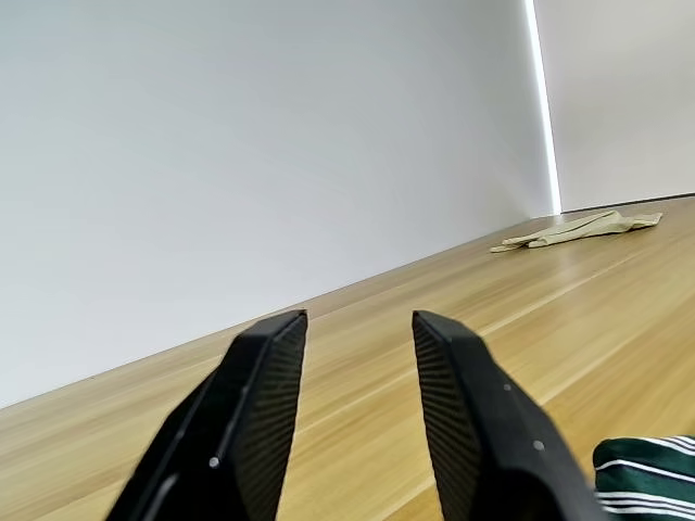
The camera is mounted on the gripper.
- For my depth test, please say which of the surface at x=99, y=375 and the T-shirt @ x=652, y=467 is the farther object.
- The surface at x=99, y=375
